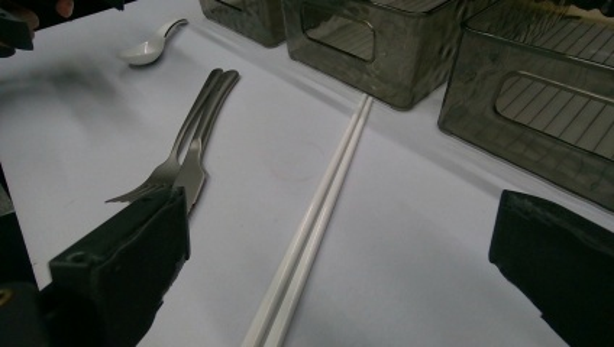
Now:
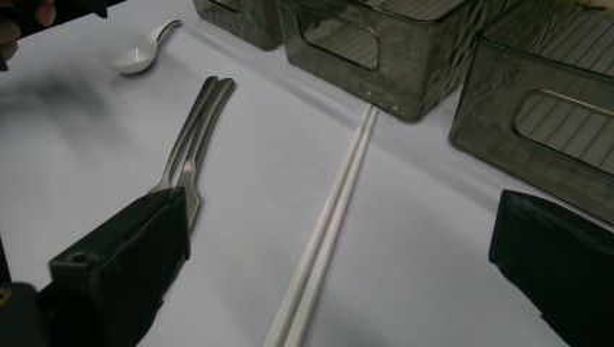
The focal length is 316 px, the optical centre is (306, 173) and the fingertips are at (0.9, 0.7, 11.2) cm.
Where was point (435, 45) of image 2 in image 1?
[425, 37]
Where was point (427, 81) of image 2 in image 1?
[418, 72]
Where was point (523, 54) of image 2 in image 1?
[504, 39]
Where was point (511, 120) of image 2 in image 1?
[493, 102]
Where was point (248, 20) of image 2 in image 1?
[252, 19]
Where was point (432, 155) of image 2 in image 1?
[422, 138]
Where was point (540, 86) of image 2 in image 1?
[519, 68]
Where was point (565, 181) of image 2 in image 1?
[543, 159]
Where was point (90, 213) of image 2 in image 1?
[101, 185]
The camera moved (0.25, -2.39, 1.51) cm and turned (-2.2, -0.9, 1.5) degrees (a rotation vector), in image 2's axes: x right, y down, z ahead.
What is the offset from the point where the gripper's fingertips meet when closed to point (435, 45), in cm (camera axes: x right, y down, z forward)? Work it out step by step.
Same point in image 1: (425, 37)
Lens distortion: small
With the camera's turn undone = (425, 37) rotated by (2.2, 0.9, -1.5) degrees = (429, 18)
Shift in y = 18 - 45 = -27 px
Pixels from centre = 18 - 173 = -155 px
Depth = (focal length · move down - pixels from centre · move ahead) / shift = (316 · (-2.39) - (-155) · 1.51) / (-27) = (-755.24 - (-234.05)) / (-27) = -521.19 / (-27) = 19.3 cm
Right of the camera = (x - centre x) · depth / focal length = (435 - 306) · 19.3 / 316 = 7.9 cm
Down from the camera = (y - centre y) · depth / focal length = (45 - 173) · 19.3 / 316 = -7.8 cm
Offset = (right, down, depth) - fingertips = (7.9, -7.8, 19.3) - (0.9, 0.7, 11.2) = (7.0, -8.5, 8.1) cm
Between the fingers? no
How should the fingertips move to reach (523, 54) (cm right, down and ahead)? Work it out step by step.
Same point in image 1: (504, 39)
Lens distortion: small
With the camera's turn undone = (504, 39) rotated by (2.2, 0.9, -1.5) degrees = (511, 18)
Shift in y = 18 - 54 = -36 px
Pixels from centre = 18 - 173 = -155 px
Depth = (focal length · move down - pixels from centre · move ahead) / shift = (316 · (-2.39) - (-155) · 1.51) / (-36) = (-755.24 - (-234.05)) / (-36) = -521.19 / (-36) = 14.5 cm
Right of the camera = (x - centre x) · depth / focal length = (523 - 306) · 14.5 / 316 = 10.0 cm
Down from the camera = (y - centre y) · depth / focal length = (54 - 173) · 14.5 / 316 = -5.5 cm
Offset = (right, down, depth) - fingertips = (10.0, -5.5, 14.5) - (0.9, 0.7, 11.2) = (9.1, -6.2, 3.3) cm
Between the fingers? no
